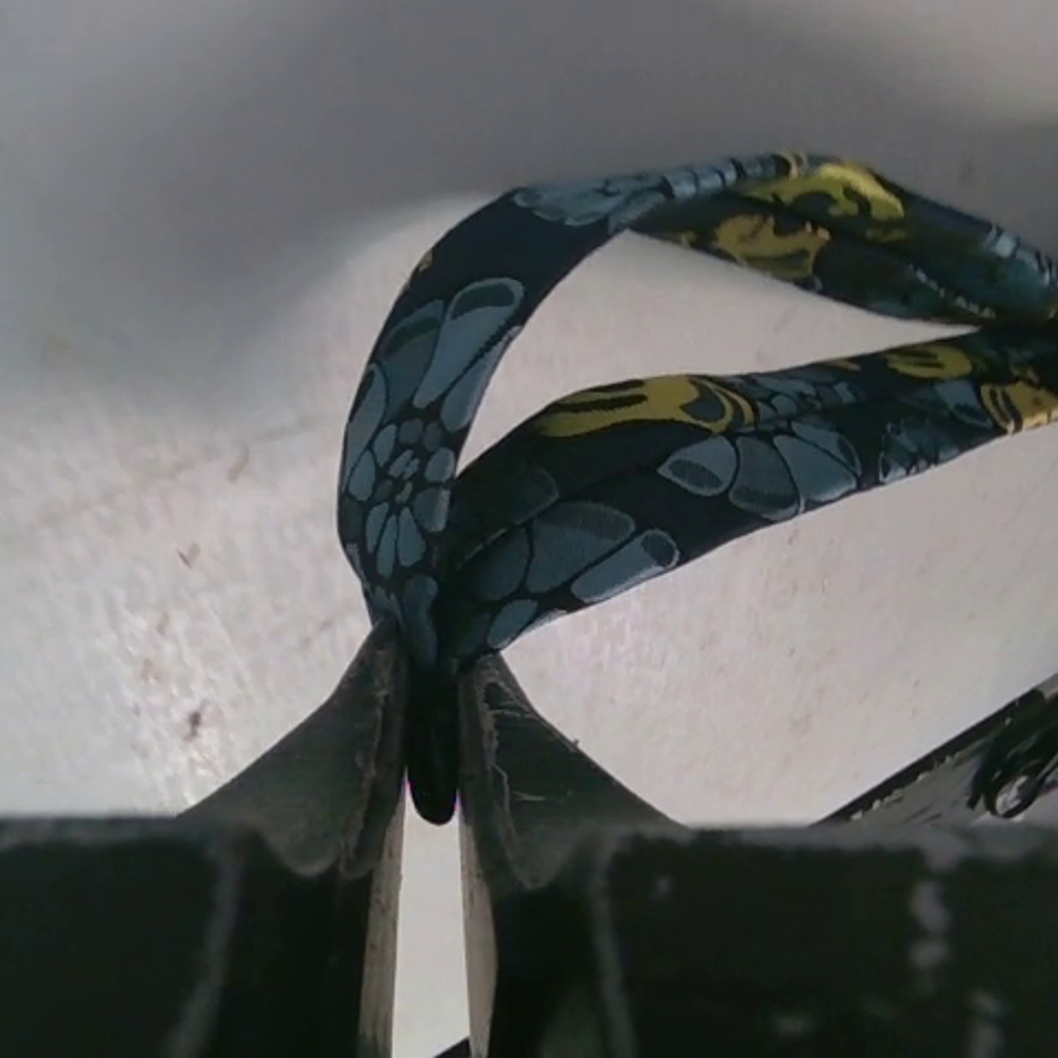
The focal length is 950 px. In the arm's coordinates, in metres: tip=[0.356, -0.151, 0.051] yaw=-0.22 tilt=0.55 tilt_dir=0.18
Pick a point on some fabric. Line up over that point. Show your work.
Fabric: at (660, 463)
Where the gripper would land: (326, 503)
Offset right in the picture: about 0.042 m
Offset up in the picture: about 0.020 m
Picture right, in the arm's axes = (cos(yaw), sin(yaw)) = (cos(-0.22), sin(-0.22)) = (0.976, -0.218)
Picture up, in the arm's axes = (-sin(yaw), cos(yaw)) = (0.218, 0.976)
Move = offset right * picture right + offset up * picture up = 0.042 * (0.976, -0.218) + 0.020 * (0.218, 0.976) = (0.045, 0.010) m
Goal = tip + move = (0.356, -0.151) + (0.045, 0.010) = (0.401, -0.141) m
Distance to move = sqrt(0.045^2 + 0.010^2) = 0.046 m
Lined up already (within 0.02 m)? 0.046 >= 0.02, so no
